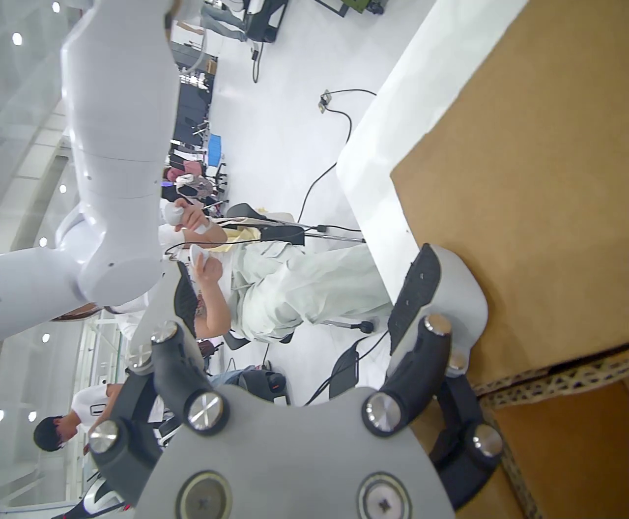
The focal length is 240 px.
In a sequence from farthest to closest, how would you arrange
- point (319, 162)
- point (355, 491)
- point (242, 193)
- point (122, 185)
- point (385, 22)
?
point (242, 193), point (319, 162), point (385, 22), point (122, 185), point (355, 491)

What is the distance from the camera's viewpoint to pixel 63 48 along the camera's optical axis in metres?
0.138

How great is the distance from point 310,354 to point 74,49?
1740 millimetres

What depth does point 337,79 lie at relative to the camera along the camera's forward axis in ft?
4.607

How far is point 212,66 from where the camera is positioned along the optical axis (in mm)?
4469

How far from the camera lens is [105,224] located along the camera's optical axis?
0.722 feet

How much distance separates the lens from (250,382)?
5.761ft

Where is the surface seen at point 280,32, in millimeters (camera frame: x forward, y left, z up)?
(2181, 235, 2143)

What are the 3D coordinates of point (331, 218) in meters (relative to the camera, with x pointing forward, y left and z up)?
(1.386, -0.156, 0.185)

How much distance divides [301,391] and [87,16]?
6.471 feet

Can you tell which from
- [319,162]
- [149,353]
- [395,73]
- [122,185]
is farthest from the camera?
[319,162]

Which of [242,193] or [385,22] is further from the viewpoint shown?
[242,193]

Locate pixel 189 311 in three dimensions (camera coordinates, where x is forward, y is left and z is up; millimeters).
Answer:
(98, 48, -26)

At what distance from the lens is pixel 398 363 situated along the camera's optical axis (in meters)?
0.071

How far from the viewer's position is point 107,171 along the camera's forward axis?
189 millimetres

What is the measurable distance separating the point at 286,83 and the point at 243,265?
197.1 centimetres

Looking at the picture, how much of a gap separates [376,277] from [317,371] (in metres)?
1.211

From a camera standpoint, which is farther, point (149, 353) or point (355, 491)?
point (149, 353)

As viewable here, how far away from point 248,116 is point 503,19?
10.765ft

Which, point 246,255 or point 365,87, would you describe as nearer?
point 246,255

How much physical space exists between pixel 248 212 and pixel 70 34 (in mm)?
721

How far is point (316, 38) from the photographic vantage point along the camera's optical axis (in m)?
1.620

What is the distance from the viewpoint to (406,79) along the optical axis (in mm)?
275
